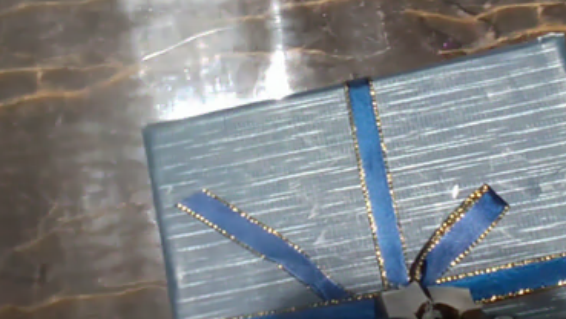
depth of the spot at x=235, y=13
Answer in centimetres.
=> 35.6
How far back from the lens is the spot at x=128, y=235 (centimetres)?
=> 34.6
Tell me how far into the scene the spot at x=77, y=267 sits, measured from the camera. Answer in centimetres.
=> 34.4
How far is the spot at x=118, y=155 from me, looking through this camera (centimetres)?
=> 34.9
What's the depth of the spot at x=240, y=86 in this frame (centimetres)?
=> 35.3
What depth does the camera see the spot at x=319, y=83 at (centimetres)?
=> 35.4
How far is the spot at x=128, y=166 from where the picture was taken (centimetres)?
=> 34.9
